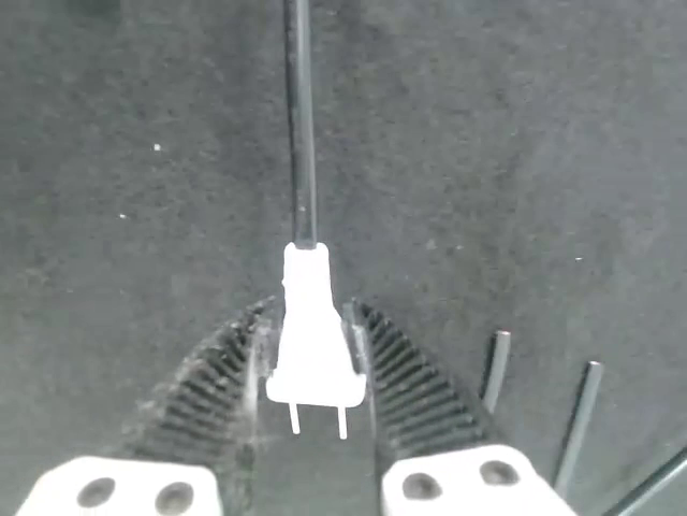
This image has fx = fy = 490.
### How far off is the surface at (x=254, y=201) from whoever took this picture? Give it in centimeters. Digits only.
13.6

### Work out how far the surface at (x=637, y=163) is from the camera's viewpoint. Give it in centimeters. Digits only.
16.5

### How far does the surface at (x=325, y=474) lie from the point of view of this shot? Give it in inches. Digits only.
6.9

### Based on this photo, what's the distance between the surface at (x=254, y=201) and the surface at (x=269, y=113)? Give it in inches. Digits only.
0.9

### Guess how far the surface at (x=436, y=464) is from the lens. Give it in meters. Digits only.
0.077

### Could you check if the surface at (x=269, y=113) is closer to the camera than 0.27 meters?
yes

